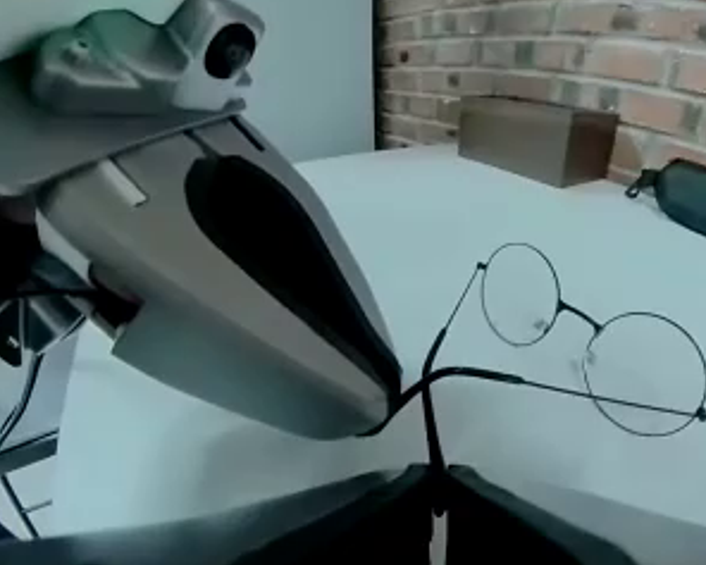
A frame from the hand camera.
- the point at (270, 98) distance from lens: 72.6 cm.
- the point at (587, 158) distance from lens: 38.7 cm.
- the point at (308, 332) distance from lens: 11.5 cm.
